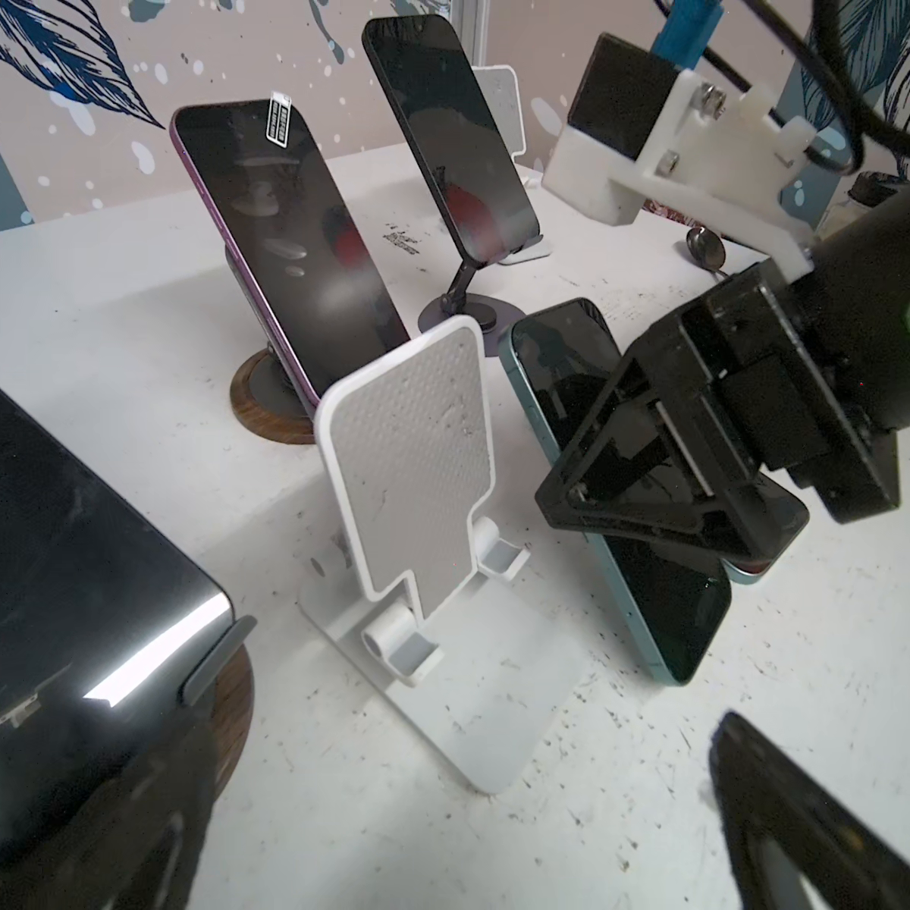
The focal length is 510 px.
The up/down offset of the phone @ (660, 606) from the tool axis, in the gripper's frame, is 5.4cm down.
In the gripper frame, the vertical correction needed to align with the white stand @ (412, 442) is 2.3cm up.
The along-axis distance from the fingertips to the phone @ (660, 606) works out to 8.9cm.
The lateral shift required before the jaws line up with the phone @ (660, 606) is 8.0cm to the right.
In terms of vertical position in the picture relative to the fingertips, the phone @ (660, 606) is further up.
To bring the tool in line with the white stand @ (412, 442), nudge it left.
